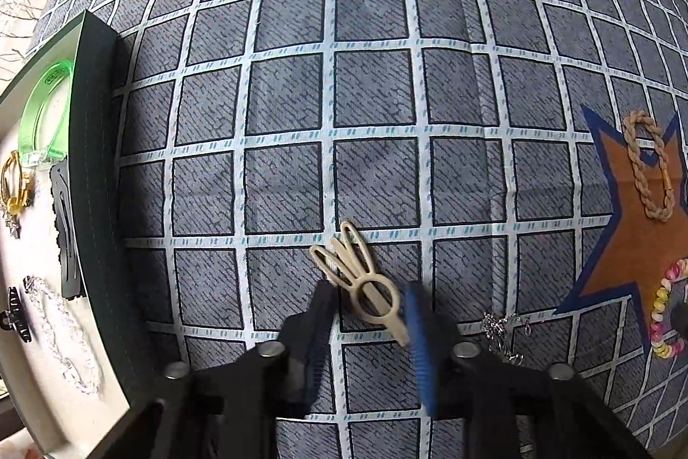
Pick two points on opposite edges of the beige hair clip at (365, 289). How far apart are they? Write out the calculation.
Real size: about 1.8 cm
Edge pixels: (350, 301), (384, 276)
Size in the image = sqrt((384 - 350)^2 + (301 - 276)^2) = 42 px
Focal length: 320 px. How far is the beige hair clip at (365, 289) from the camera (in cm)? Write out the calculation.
Depth = focal length * real size / size in the image = 320 * 1.8 / 42 = 13.7 cm
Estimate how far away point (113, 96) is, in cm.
12.9
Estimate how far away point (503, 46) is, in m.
0.133
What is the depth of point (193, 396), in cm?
5.9
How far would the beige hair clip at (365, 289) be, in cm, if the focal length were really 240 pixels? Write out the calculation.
Depth = focal length * real size / size in the image = 240 * 1.8 / 42 = 10.3 cm
